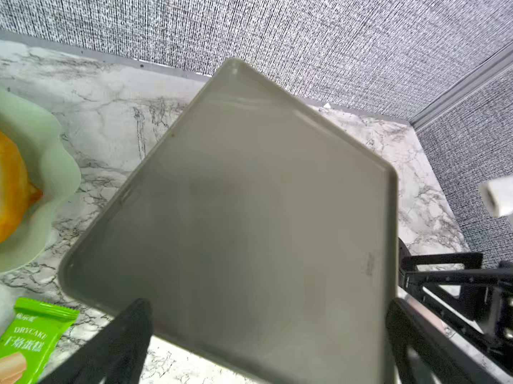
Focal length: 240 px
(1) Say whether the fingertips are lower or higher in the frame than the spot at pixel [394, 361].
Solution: Higher
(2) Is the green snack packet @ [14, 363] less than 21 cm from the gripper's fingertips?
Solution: No
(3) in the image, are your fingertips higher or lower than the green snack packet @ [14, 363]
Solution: Higher
